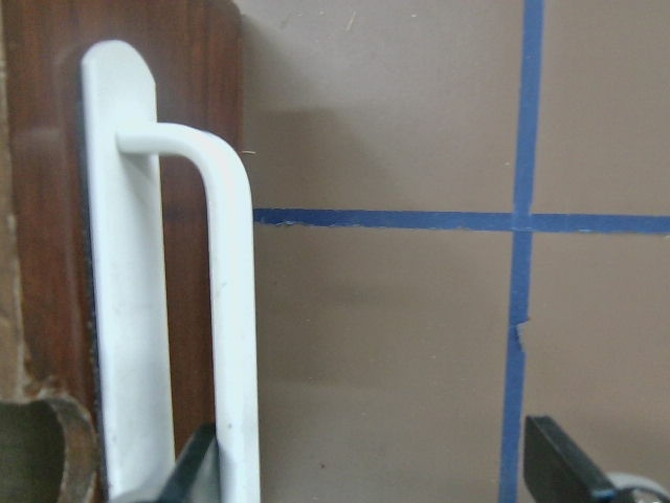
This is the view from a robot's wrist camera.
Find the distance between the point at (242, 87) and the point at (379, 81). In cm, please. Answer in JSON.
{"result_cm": 8.1}

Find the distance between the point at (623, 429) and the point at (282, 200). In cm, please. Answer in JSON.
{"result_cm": 22.5}

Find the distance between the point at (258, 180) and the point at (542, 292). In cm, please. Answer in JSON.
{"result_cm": 17.2}

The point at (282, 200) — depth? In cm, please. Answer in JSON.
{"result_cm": 28.6}

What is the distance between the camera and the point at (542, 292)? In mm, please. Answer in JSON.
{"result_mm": 259}

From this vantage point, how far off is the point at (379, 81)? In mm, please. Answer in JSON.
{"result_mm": 267}

